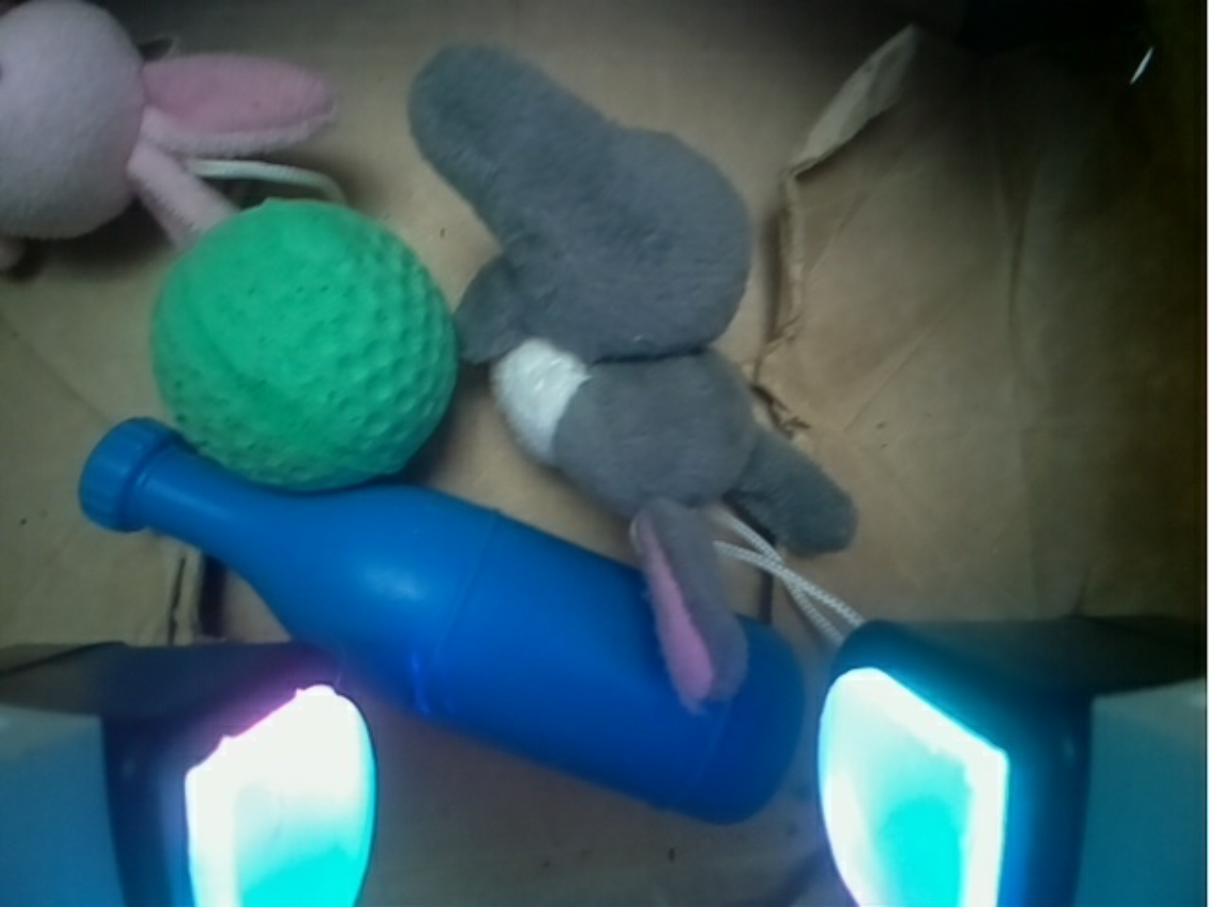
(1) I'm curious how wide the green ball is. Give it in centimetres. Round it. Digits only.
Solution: 4
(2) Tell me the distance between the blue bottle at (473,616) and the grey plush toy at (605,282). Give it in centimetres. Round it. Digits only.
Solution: 5
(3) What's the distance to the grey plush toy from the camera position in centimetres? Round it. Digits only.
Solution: 8
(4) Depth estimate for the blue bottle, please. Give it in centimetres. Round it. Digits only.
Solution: 8
